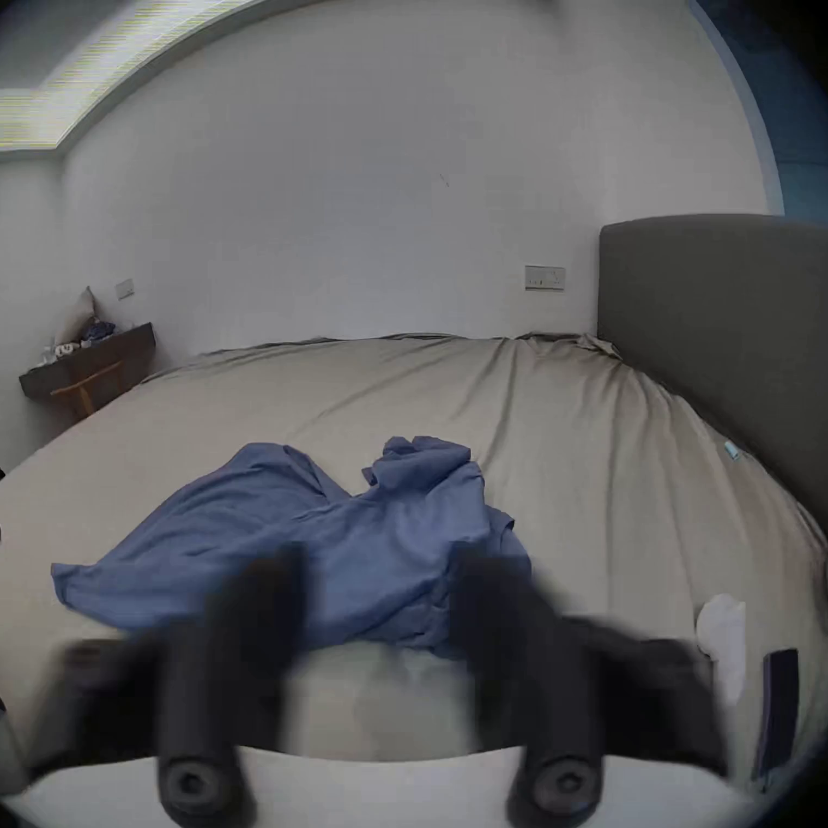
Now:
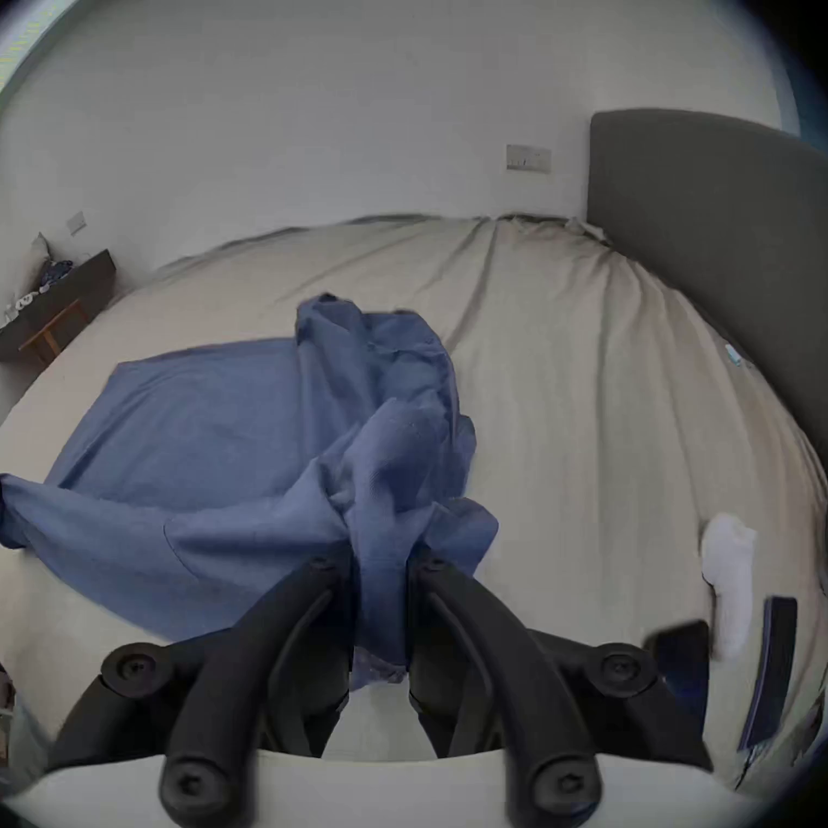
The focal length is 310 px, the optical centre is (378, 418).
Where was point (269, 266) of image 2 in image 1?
[310, 375]
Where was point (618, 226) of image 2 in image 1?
[626, 338]
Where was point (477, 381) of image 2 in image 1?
[506, 501]
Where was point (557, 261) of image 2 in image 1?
[572, 382]
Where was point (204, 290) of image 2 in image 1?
[248, 388]
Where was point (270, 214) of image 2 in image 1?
[310, 322]
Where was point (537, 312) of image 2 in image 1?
[555, 435]
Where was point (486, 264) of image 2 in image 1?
[509, 388]
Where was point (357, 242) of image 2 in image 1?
[391, 360]
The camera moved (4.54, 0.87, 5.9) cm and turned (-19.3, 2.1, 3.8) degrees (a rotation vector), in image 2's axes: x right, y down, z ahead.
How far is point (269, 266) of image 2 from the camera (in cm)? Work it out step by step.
Same point in image 1: (310, 375)
Lens distortion: too large to triangulate
Depth ≈ 75.5 cm
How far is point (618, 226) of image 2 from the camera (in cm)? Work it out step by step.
Same point in image 1: (626, 338)
Lens distortion: too large to triangulate
Depth ≈ 68.3 cm
